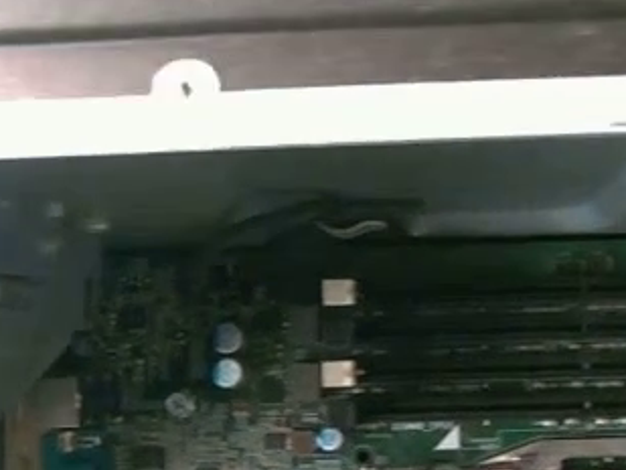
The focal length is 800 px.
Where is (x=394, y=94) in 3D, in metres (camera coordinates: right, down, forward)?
(0.007, -0.012, 0.070)

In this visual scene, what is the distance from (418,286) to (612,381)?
0.06 metres

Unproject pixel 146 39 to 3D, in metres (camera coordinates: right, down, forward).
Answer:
(-0.014, -0.017, 0.073)

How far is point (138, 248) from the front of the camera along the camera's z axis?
0.732 ft

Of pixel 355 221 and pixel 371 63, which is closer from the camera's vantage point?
pixel 371 63

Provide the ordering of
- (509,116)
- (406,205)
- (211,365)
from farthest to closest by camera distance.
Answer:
(211,365) > (406,205) > (509,116)

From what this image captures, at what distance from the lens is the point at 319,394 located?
212mm

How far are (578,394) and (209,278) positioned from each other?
0.10 metres

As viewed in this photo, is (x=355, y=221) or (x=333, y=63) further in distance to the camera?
(x=355, y=221)

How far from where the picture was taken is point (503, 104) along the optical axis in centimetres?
6.9

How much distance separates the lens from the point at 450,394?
0.21 meters

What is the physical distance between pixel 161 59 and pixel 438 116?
0.03m

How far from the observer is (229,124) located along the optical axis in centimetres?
7.2

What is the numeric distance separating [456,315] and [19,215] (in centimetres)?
11.1

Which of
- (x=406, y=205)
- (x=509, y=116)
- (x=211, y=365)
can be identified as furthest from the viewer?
(x=211, y=365)

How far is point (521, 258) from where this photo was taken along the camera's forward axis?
21.2 centimetres

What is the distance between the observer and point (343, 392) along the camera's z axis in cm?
20.8

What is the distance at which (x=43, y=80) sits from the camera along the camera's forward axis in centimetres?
7.5

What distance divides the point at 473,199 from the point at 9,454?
0.13 meters

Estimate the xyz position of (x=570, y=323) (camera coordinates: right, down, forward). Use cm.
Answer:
(6.9, 2.3, 20.7)

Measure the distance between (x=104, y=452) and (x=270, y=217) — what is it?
88 millimetres

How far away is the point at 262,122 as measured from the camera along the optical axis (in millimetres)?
72

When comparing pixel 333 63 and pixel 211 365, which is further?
pixel 211 365
